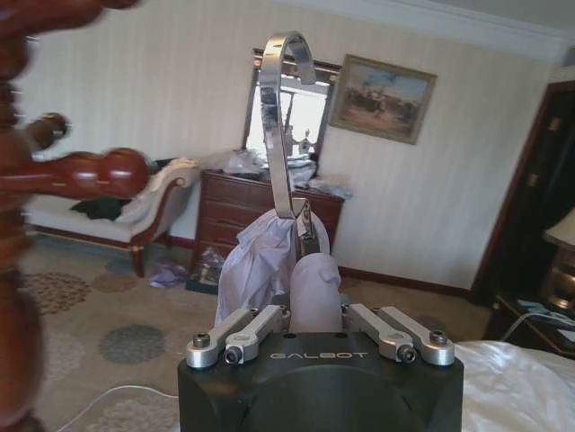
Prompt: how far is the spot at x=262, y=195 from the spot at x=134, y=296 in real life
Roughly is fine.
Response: It's about 123 centimeters.

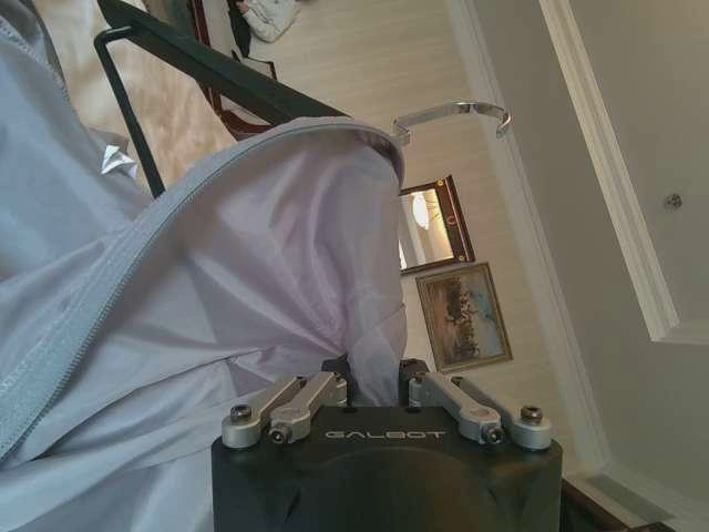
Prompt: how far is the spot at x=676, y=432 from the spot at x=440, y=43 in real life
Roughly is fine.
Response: It's about 353 centimeters.

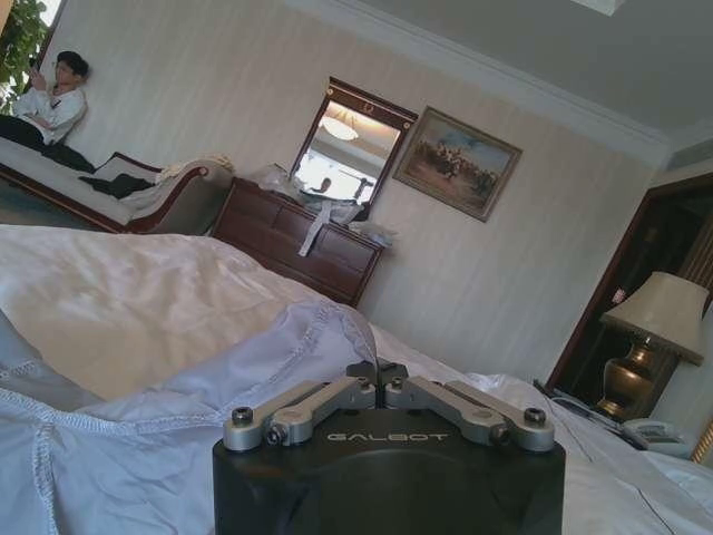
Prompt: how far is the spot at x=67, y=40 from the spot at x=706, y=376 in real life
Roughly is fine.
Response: It's about 505 centimeters.

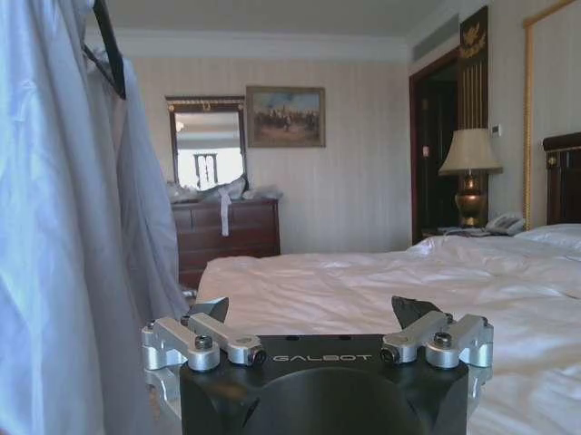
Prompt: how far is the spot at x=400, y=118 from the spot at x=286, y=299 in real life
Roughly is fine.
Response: It's about 340 centimeters.

